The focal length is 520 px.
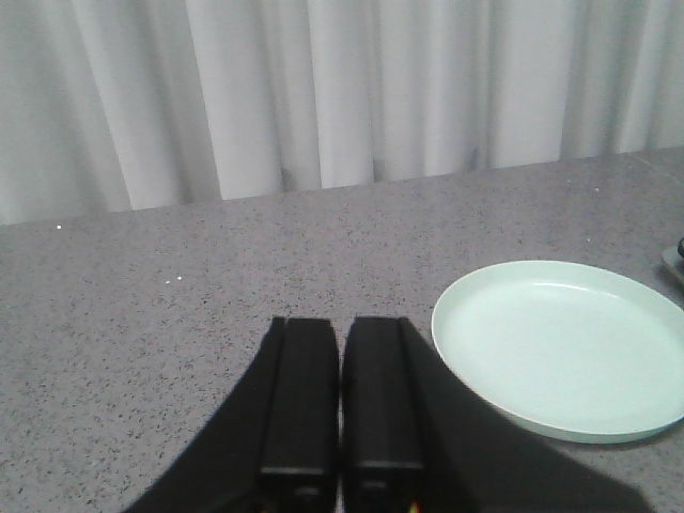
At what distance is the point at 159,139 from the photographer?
661mm

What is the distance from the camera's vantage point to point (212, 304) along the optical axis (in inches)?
18.87

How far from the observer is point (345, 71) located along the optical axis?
628 millimetres

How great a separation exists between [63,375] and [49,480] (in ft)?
0.332

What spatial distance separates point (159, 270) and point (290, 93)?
28.1 cm

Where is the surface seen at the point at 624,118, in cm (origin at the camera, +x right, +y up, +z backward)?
(37.1, 15.1, -69.5)

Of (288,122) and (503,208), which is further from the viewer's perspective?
(288,122)

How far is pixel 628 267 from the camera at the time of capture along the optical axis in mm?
473

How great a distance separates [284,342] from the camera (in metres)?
0.102

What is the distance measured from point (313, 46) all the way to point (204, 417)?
0.427m

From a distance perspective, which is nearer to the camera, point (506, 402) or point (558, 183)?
point (506, 402)

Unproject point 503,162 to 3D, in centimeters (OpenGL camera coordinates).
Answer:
(22.0, 9.5, -71.7)

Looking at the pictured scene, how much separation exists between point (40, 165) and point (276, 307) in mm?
417

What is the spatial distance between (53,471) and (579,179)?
0.608m

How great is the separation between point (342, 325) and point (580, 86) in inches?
19.22

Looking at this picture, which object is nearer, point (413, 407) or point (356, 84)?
point (413, 407)

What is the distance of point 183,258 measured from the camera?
55.9cm

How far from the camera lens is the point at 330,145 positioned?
2.174ft

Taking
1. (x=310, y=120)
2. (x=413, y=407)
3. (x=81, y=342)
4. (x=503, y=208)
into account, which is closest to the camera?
(x=413, y=407)

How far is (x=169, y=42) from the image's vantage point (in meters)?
0.635

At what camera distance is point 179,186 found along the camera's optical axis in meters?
0.697

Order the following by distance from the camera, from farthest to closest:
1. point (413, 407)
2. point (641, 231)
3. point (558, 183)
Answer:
1. point (558, 183)
2. point (641, 231)
3. point (413, 407)

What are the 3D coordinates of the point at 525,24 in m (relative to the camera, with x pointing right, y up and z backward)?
(0.217, 0.248, -0.628)
